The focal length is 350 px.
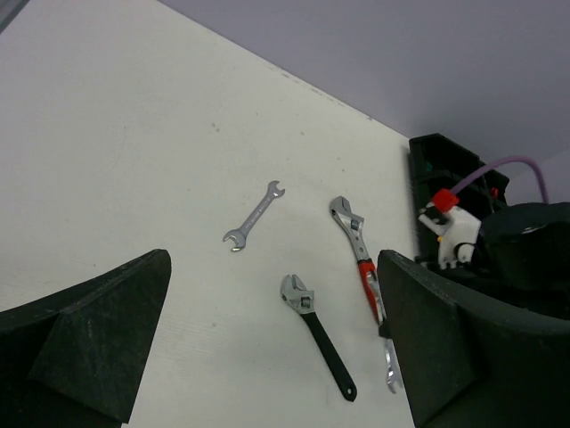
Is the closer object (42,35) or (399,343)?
(399,343)

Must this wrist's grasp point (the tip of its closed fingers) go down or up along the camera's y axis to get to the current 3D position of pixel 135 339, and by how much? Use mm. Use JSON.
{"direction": "down", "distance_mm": 24}

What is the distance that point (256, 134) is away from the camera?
1.999 ft

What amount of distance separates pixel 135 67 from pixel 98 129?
14.2 cm

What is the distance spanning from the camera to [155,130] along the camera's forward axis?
0.51 metres

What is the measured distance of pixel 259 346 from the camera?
0.45m

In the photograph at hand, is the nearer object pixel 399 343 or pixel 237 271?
pixel 399 343

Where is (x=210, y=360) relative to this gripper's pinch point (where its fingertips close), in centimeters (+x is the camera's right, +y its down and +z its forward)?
(-8.4, 15.0, 25.7)

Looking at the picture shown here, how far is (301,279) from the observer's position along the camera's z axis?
1.714 feet

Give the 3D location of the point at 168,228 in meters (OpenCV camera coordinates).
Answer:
(-0.154, 0.013, 0.451)

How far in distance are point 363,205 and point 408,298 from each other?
0.57 metres

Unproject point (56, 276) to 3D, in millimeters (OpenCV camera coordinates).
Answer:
(-244, 61, 365)

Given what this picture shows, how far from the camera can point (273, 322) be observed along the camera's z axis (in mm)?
470

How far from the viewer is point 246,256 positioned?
492 mm

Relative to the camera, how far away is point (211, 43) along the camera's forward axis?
2.150 feet

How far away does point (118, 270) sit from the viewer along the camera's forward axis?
0.12 meters

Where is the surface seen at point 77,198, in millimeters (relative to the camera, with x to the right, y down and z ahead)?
(-249, -24, 409)

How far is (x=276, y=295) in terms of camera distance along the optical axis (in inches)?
19.26

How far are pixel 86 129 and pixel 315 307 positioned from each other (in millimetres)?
398

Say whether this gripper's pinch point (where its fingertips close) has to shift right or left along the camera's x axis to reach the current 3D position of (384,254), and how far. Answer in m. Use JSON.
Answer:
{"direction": "right", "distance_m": 0.047}

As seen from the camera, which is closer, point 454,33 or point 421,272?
point 421,272

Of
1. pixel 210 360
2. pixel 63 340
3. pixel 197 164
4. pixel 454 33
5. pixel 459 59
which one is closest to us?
pixel 63 340

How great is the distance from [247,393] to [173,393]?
8.7 cm

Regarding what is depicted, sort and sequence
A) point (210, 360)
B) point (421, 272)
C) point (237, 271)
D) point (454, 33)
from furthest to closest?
point (454, 33)
point (237, 271)
point (210, 360)
point (421, 272)

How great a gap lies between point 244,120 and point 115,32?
0.24m

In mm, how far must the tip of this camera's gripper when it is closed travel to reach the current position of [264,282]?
348

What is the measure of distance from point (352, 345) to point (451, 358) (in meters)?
0.46
